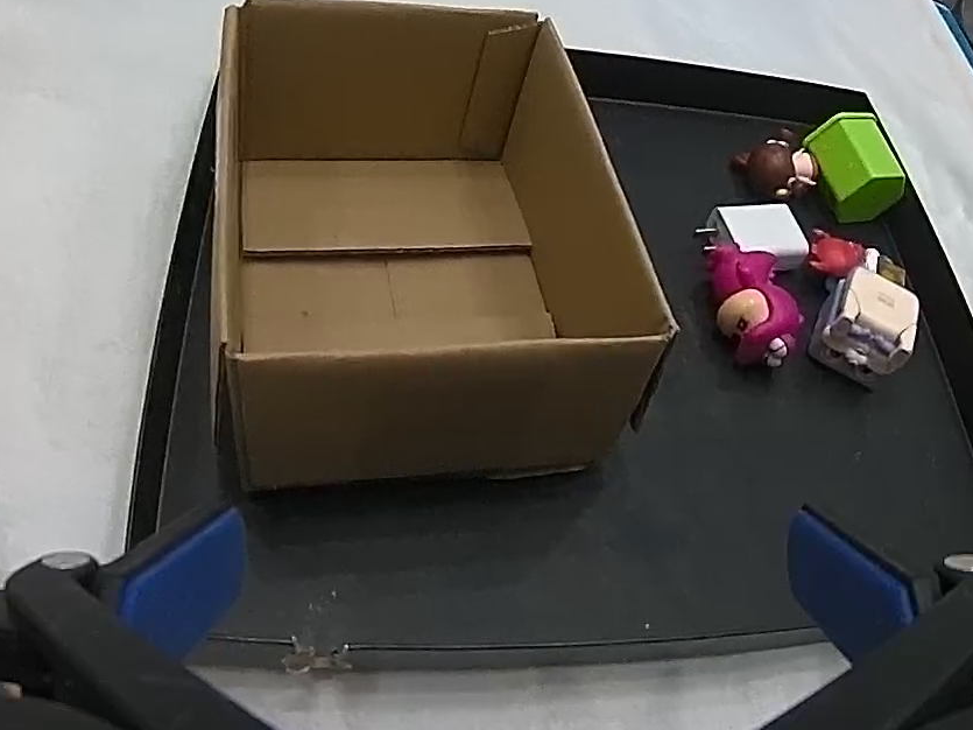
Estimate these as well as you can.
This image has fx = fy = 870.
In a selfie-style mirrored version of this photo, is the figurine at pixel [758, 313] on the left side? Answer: yes
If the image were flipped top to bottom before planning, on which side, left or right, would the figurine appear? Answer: right
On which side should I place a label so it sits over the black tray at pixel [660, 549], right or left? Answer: right
